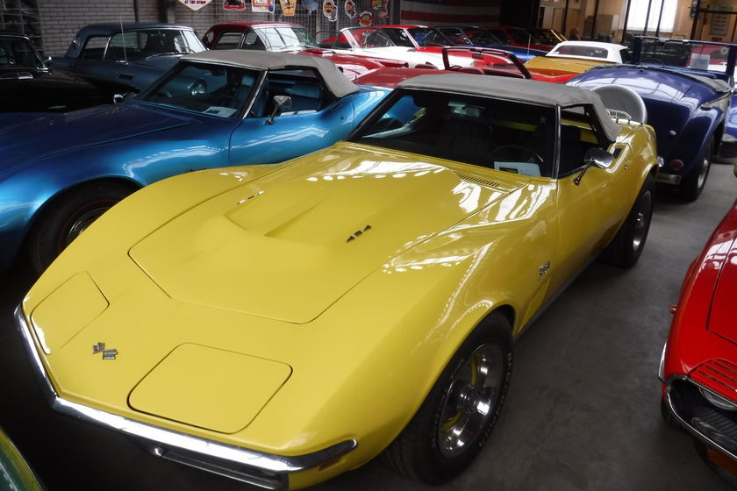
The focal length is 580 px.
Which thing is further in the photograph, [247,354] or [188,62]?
[188,62]

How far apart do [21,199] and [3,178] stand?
0.16 m

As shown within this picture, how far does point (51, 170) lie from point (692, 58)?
21.7ft

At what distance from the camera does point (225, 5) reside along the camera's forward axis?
1266 cm

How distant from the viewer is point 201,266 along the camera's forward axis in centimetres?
210

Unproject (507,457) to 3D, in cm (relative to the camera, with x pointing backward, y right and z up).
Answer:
(-230, 55, -84)

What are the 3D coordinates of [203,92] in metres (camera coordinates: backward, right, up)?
(-4.53, -1.28, 1.19)

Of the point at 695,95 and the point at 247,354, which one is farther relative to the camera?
the point at 695,95

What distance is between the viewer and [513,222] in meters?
2.38

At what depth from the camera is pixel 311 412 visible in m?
1.54

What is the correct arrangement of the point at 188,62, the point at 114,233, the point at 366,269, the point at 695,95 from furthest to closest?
the point at 695,95 > the point at 188,62 > the point at 114,233 > the point at 366,269

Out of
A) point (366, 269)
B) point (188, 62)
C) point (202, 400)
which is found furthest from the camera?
point (188, 62)

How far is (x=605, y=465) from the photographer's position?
2295 mm

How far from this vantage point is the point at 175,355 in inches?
67.9

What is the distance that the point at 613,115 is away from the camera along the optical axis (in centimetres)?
432

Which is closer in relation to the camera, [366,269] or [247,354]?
[247,354]

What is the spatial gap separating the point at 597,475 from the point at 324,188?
163cm

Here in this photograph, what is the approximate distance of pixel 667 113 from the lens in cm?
516

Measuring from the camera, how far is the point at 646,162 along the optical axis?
379 cm

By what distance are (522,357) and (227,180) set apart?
68.4 inches

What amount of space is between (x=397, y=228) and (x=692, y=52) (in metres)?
5.93

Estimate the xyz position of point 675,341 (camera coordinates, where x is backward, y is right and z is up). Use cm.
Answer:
(-203, 107, -34)

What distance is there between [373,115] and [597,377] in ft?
6.04
